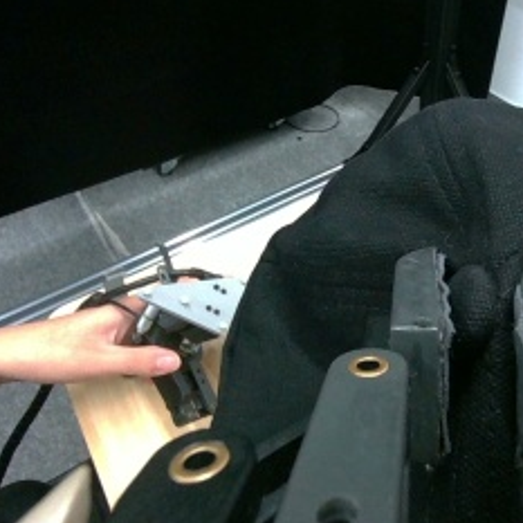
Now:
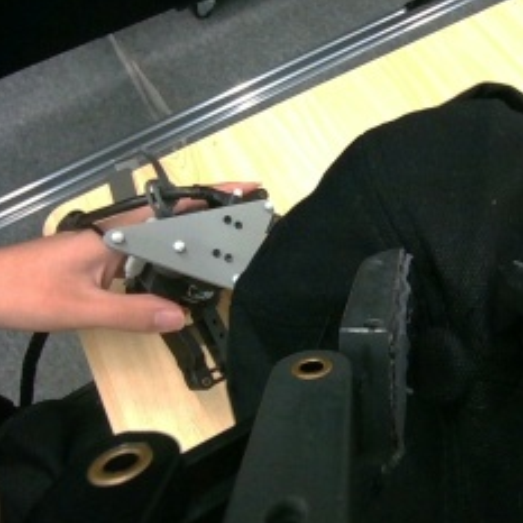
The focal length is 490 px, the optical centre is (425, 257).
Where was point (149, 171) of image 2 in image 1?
[136, 273]
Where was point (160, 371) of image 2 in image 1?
[139, 416]
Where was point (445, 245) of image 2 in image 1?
moved
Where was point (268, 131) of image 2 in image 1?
[234, 241]
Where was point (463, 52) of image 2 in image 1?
hidden
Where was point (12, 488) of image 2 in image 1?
out of view
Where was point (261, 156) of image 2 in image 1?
[228, 258]
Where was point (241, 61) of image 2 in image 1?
[198, 209]
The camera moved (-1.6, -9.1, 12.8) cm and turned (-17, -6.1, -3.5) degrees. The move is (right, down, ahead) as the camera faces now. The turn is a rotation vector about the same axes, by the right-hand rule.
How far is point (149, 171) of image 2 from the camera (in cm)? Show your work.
Match in image 1: (136, 273)
Lens distortion: small
With the camera's turn undone = (136, 273) rotated by (17, 6.1, 3.5) degrees = (197, 112)
Parallax in y = 112 − 171 = -59 px
Pixels from centre = 112 − 257 = -145 px
Depth = (focal length × move down − pixels from centre × move ahead) ÷ parallax = (490 × (-9.1) − (-145) × 12.8) ÷ (-59) = (-4459 − (-1856)) ÷ (-59) = -2603 ÷ (-59) = 44.1 cm
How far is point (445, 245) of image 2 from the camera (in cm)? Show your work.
Match in image 1: it moved, so can't triangulate
Estimated depth ≈ 13.5 cm
